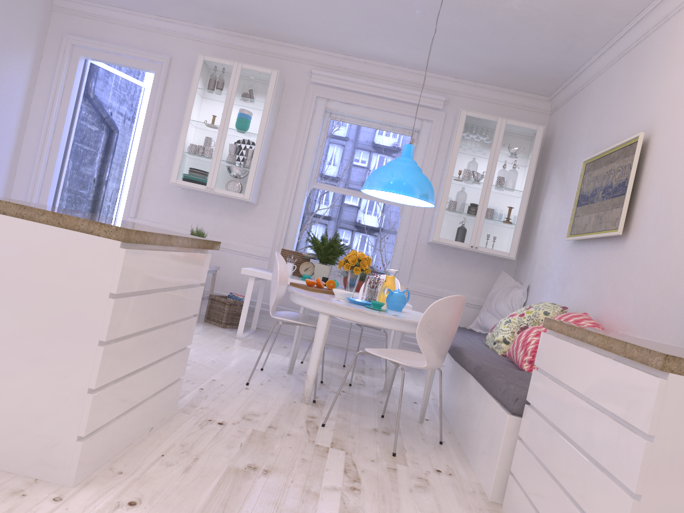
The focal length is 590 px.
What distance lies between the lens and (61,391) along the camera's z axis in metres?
1.89

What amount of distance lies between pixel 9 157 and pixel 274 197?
2.77m

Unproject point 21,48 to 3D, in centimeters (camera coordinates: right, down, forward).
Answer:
(-321, -208, 593)

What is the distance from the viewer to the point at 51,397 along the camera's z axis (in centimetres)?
189

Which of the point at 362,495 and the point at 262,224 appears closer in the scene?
the point at 362,495

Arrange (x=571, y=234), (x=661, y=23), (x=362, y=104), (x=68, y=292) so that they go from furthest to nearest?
(x=362, y=104)
(x=571, y=234)
(x=661, y=23)
(x=68, y=292)

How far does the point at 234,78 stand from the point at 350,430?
12.8 ft

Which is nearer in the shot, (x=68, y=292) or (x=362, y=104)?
(x=68, y=292)

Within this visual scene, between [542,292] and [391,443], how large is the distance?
8.08 feet

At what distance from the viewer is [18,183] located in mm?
6284

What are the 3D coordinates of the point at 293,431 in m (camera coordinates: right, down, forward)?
(-0.24, 0.87, 2.96)

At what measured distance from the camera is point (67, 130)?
6405mm

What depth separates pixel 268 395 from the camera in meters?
3.55

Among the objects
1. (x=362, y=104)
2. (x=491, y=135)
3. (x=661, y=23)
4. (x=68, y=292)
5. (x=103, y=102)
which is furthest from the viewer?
(x=103, y=102)

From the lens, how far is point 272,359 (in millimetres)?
4633

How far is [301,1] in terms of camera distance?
500 cm

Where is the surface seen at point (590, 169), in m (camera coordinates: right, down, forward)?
(1.80, -0.63, 4.30)

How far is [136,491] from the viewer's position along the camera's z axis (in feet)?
6.42

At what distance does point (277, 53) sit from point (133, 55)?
1526mm

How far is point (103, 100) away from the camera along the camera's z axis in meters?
6.79

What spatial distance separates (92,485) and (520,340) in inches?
98.6

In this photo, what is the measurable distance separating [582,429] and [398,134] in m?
4.73
